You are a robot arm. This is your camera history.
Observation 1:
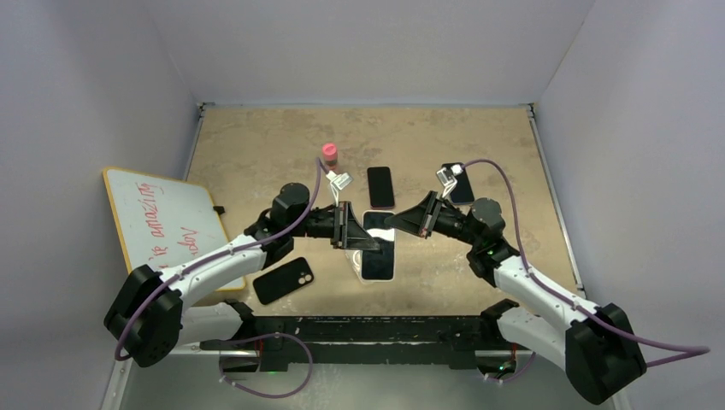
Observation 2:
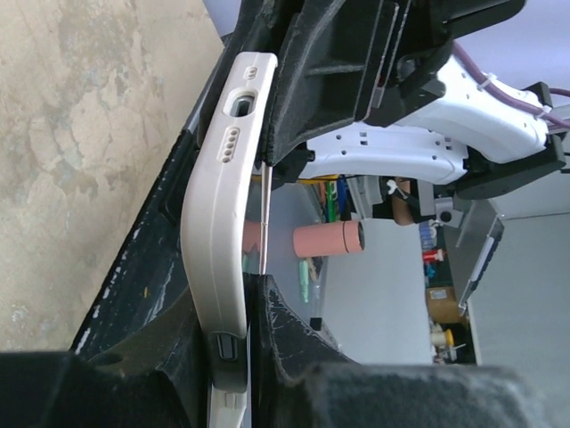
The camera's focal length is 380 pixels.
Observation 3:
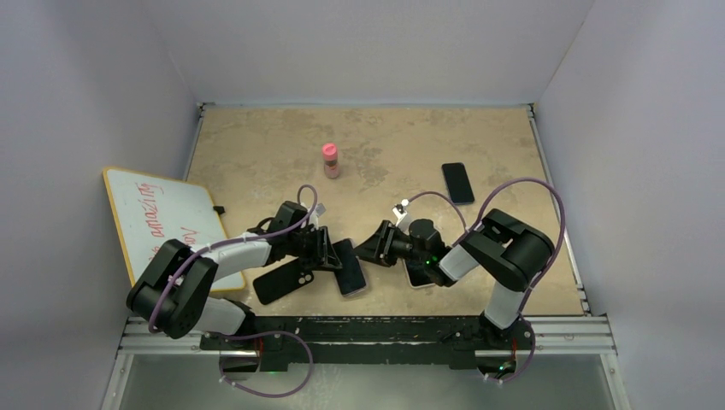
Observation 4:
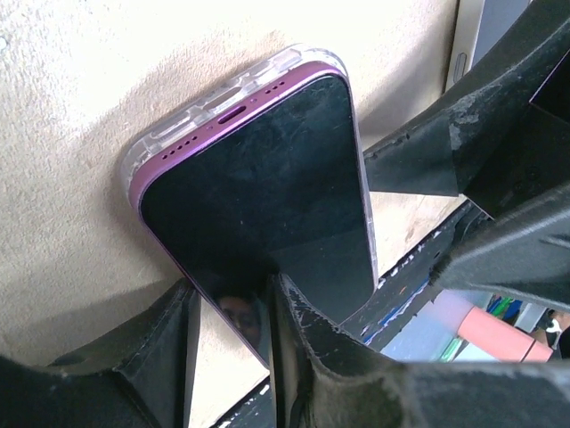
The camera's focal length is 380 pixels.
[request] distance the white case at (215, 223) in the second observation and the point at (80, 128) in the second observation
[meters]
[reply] 0.321 metres
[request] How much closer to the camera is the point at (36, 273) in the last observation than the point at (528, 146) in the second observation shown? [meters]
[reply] 0.301 metres
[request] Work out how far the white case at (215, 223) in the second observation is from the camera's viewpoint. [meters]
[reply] 0.071 metres
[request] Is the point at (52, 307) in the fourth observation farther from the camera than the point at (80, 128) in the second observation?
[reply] no
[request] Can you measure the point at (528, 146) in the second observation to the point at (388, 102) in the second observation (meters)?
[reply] 0.204 metres
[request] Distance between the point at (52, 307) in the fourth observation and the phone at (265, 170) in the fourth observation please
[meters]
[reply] 0.076 metres
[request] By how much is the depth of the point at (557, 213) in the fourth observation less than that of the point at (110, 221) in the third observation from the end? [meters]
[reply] 0.232 metres
